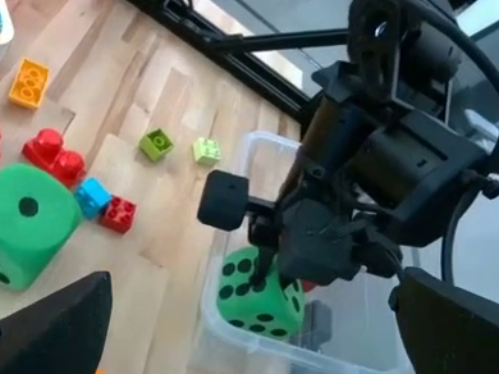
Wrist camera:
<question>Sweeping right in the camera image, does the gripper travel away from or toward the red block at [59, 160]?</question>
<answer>away from</answer>
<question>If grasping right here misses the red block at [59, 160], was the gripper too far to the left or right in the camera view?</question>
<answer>right</answer>
